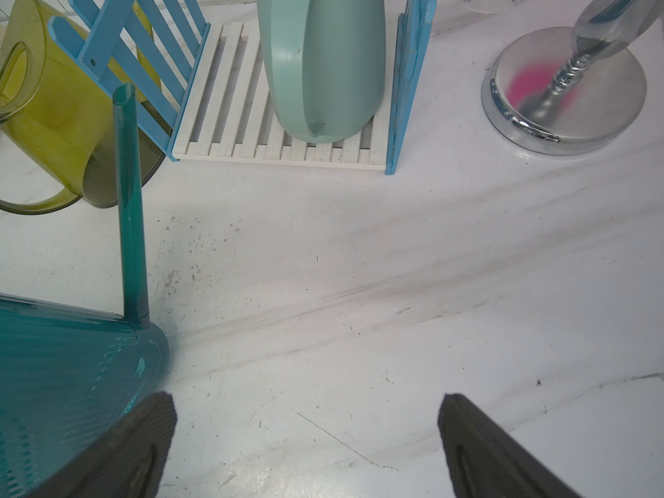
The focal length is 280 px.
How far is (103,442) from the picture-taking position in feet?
0.22

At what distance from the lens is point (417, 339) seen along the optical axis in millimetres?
279

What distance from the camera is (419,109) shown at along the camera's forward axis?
352 millimetres

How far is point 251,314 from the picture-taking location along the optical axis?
29.7cm

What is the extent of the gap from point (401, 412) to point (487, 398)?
76 mm

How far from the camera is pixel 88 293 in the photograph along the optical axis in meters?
0.32

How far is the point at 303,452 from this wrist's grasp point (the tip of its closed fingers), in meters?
0.21

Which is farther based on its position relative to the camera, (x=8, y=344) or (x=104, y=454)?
(x=8, y=344)

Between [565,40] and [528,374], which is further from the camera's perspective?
[565,40]

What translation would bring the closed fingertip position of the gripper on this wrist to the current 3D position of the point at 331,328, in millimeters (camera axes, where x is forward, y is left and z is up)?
(192, -5, -25)

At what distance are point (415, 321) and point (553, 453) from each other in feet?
0.47

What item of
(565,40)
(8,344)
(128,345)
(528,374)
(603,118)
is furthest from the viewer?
(565,40)

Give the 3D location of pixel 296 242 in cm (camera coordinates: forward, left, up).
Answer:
(31.7, 4.2, 0.7)

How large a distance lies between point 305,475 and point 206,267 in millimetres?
221

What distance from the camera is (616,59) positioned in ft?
1.05

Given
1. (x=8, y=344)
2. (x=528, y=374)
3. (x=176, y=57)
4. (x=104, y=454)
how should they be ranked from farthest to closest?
1. (x=176, y=57)
2. (x=528, y=374)
3. (x=8, y=344)
4. (x=104, y=454)

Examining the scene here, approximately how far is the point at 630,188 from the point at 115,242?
0.58 m

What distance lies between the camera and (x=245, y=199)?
33.8cm

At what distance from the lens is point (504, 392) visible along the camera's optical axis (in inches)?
10.30

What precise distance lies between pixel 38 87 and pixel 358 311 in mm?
371

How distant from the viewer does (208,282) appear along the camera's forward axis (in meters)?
0.31

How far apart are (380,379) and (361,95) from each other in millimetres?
258

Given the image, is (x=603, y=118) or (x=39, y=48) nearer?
(x=39, y=48)

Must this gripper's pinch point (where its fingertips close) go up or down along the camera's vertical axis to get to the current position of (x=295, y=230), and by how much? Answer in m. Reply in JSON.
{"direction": "up", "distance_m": 0.071}

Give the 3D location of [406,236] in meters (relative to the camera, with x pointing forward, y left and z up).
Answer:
(0.309, -0.078, 0.013)

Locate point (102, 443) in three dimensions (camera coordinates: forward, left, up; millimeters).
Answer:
(67, 59, -46)

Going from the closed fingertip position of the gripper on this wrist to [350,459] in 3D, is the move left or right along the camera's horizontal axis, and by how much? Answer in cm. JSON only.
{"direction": "right", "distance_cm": 2.3}
